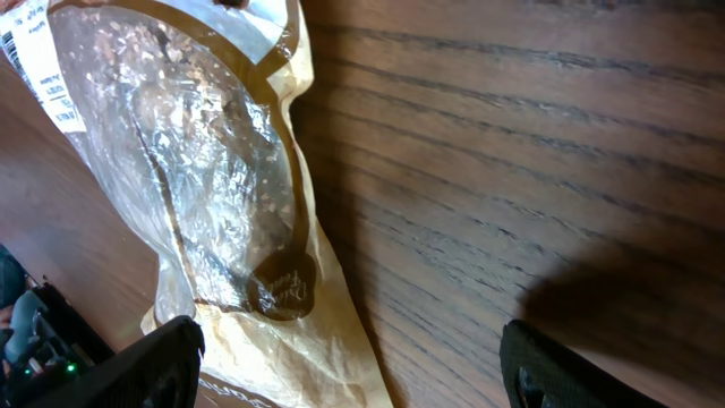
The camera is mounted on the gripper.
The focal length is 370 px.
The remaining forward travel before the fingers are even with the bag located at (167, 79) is 25 mm.
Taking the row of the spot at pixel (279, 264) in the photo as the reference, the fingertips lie below it.
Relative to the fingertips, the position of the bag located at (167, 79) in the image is higher.
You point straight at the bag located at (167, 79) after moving 49 mm to the left and 61 mm up.
